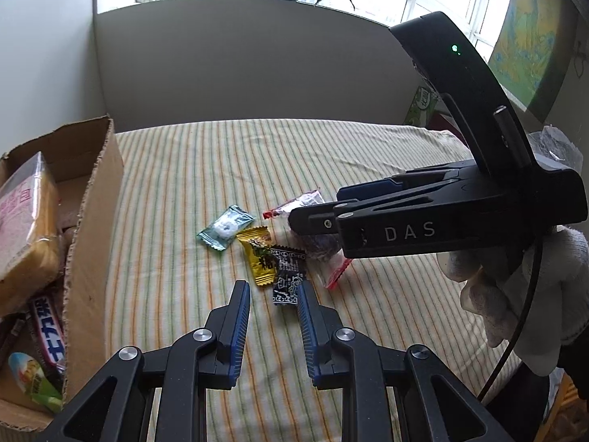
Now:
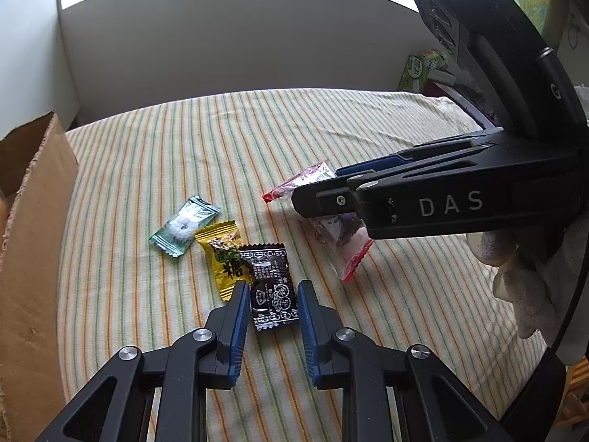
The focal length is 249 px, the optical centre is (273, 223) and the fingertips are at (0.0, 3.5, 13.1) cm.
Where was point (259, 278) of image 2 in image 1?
[286, 269]
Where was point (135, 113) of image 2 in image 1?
[175, 128]
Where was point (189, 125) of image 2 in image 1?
[225, 144]
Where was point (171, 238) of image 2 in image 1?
[215, 236]
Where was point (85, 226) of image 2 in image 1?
[135, 219]
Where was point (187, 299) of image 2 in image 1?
[228, 283]
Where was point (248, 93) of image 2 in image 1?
[274, 121]
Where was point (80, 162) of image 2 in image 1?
[125, 165]
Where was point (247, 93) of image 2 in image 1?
[274, 121]
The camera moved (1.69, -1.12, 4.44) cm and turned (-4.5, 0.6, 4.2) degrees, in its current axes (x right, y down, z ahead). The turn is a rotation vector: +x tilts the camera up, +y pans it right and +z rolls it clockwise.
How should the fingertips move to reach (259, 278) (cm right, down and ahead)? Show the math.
Match in image 1: (286, 269)
Lens distortion: small
Corrected for the turn = (286, 269) rotated by (4.5, -0.6, -4.2) degrees = (286, 248)
Shift in y = 248 - 278 = -30 px
Pixels from centre = 248 - 223 = 25 px
Depth = (focal length · move down - pixels from centre · move ahead) / shift = (249 · (-1.12) - 25 · 4.44) / (-30) = (-278.88 - 111) / (-30) = -389.88 / (-30) = 13.0 cm
Right of the camera = (x - centre x) · depth / focal length = (259 - 273) · 13.0 / 249 = -0.7 cm
Down from the camera = (y - centre y) · depth / focal length = (278 - 223) · 13.0 / 249 = 2.9 cm
Offset = (right, down, depth) - fingertips = (-0.7, 2.9, 13.0) - (0.0, 3.5, 13.1) = (-0.7, -0.6, -0.1) cm
Would closing now pinch that exact spot? yes
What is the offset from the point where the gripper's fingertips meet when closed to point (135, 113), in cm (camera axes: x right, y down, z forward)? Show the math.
Match in image 1: (175, 128)
Lens distortion: too large to triangulate
Estimated depth ≈ 22.9 cm
Right of the camera ≈ -15.5 cm
Down from the camera ≈ -12.4 cm
Offset = (right, down, depth) - fingertips = (-15.5, -12.4, 22.9) - (0.0, 3.5, 13.1) = (-15.5, -15.9, 9.8) cm
Would closing now pinch that exact spot? no
